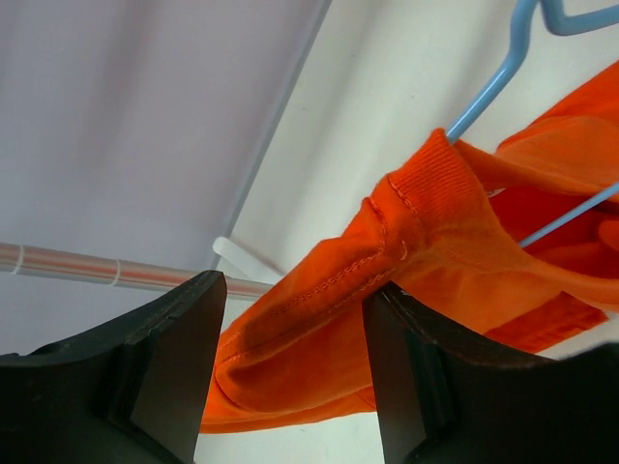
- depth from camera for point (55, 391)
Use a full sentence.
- The depth of point (55, 391) is 5.1 cm.
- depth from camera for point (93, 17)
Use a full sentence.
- The depth of point (93, 17) is 42.6 cm.
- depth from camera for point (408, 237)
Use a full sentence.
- The depth of point (408, 237) is 11.0 cm.
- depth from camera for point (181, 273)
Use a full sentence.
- The depth of point (181, 273) is 36.8 cm.
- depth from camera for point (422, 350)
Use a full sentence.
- The depth of point (422, 350) is 7.7 cm.
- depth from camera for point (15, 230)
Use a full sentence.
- The depth of point (15, 230) is 45.6 cm.
